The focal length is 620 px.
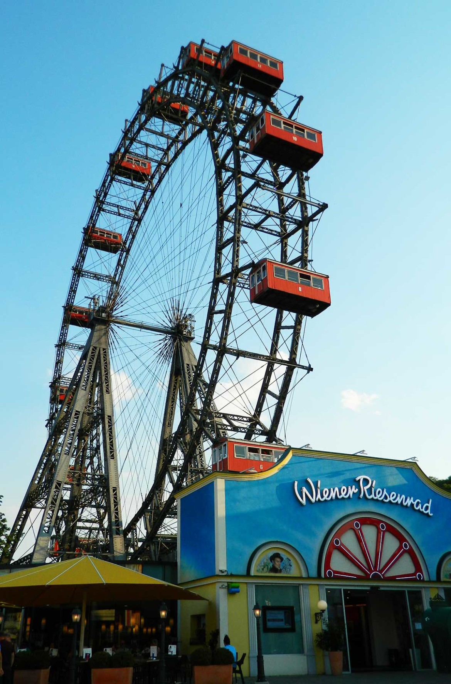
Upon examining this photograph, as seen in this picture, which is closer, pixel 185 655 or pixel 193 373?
pixel 185 655

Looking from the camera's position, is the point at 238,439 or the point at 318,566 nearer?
the point at 318,566

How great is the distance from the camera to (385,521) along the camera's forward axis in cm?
2138

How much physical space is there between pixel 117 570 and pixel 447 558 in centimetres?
1285

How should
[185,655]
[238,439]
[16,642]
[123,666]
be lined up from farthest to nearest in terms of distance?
[238,439] → [16,642] → [185,655] → [123,666]

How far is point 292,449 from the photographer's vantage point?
20.6 metres

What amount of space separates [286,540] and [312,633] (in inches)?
108

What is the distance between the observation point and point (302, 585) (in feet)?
62.2

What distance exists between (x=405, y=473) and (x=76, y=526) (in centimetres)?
2419

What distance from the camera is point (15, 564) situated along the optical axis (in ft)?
77.4

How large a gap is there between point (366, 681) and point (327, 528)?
503cm

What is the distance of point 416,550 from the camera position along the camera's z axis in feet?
70.5

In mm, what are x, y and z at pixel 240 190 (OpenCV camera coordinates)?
(686, -7023, 28562)

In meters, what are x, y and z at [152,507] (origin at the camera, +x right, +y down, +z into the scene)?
(-4.12, 9.35, 34.84)

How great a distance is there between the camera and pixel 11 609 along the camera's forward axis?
2136 centimetres

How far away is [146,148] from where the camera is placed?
3828 cm

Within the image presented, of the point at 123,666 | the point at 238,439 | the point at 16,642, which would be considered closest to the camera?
the point at 123,666

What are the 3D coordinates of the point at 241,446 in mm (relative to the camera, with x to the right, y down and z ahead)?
(650, 4228, 25094)

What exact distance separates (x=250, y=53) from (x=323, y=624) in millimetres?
25127

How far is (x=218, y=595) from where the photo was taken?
58.2 feet

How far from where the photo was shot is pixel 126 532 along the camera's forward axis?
37.2m

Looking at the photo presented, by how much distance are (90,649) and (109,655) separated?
253cm

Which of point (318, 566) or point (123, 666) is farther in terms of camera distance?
point (318, 566)
